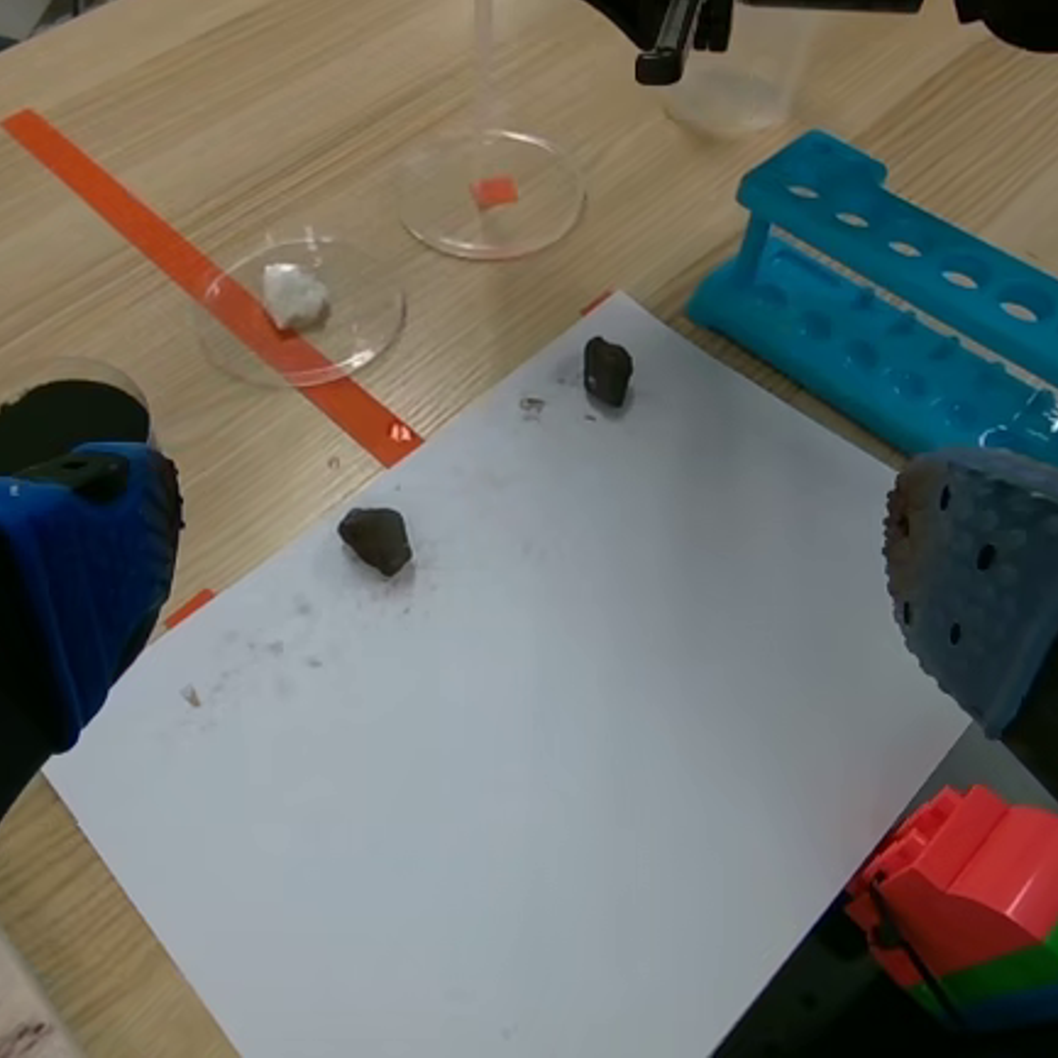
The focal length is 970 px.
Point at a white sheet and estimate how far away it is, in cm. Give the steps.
Location: (590, 692)
Endpoints: (363, 494), (747, 1003)
Apparent size = √((747 - 363)² + (1003 - 494)²) = 638 px
True size ≈ 21.1 cm
Depth = focal length · true size / apparent size = 970 · 21.1 / 638 = 32.1 cm
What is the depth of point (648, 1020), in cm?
26.8
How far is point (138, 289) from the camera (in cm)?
44.2
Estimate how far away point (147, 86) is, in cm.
53.5
